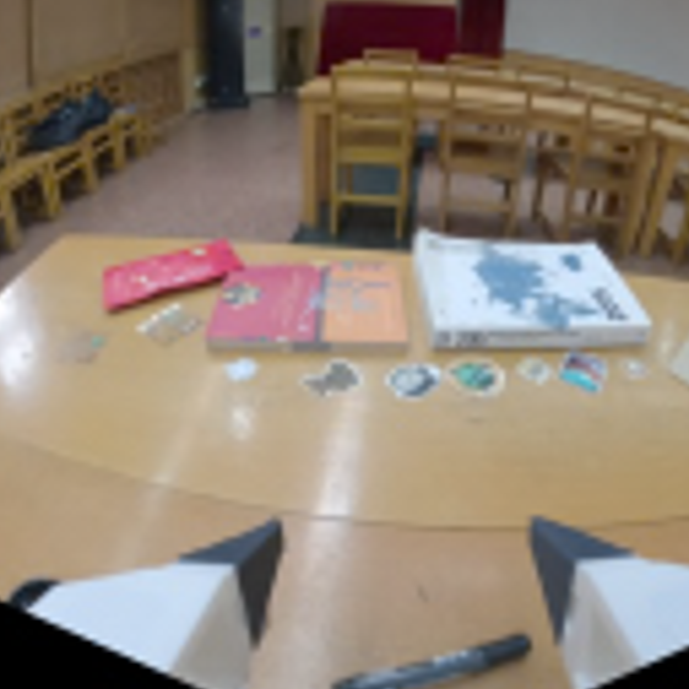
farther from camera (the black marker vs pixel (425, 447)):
pixel (425, 447)
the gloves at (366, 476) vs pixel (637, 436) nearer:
not found
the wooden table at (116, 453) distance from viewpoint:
411 mm
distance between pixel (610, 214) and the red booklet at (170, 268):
2599 mm
